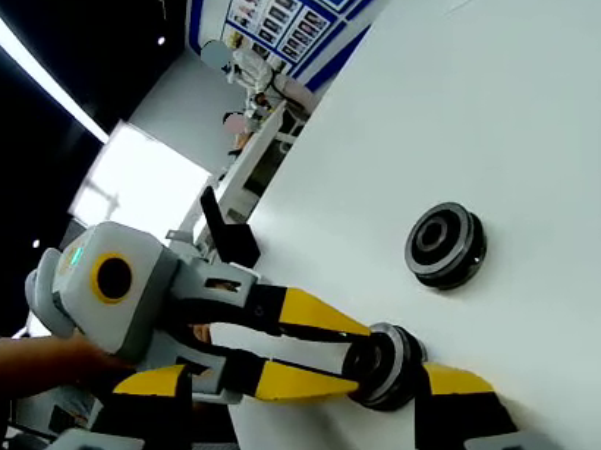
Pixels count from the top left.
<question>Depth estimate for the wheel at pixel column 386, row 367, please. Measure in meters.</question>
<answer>Approx. 0.122 m.</answer>
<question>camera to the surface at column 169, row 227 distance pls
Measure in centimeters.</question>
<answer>Approx. 400.4 cm.</answer>
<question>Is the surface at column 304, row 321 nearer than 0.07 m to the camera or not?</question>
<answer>No.</answer>
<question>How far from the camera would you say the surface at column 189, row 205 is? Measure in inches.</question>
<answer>Approx. 160.9 in.</answer>
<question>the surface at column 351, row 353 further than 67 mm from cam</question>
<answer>Yes.</answer>
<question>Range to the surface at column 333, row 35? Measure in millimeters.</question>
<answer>Approx. 2583 mm.</answer>
